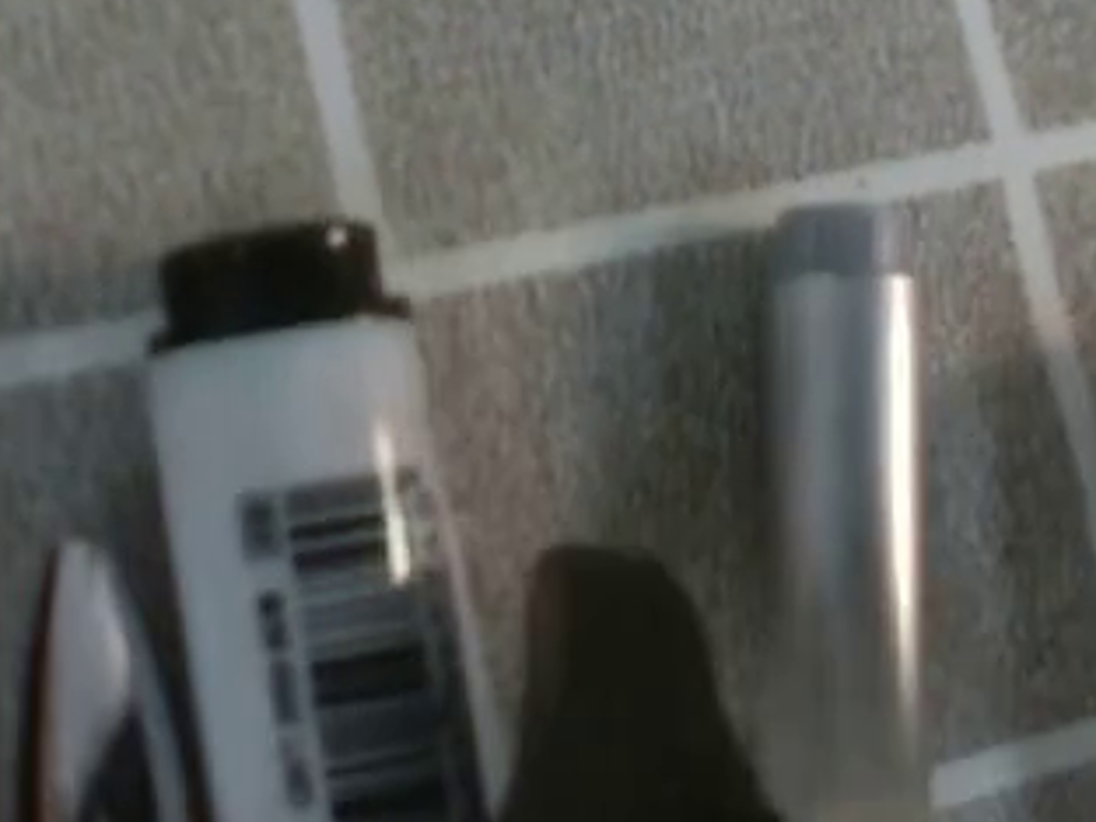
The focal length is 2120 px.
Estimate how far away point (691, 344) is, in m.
0.141
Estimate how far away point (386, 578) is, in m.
0.119
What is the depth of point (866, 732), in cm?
13.2
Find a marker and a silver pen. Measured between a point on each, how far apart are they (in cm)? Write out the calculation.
Marker: at (348, 729), depth ~ 11.8 cm
Silver pen: at (845, 704), depth ~ 13.2 cm
Difference across the image ~ 3.1 cm
Depth difference = 13.2 - 11.8 = 1.4 cm
Total distance = sqrt(difference across the image**2 + depth difference**2) = sqrt(3.1**2 + 1.4**2) = 3.4 cm
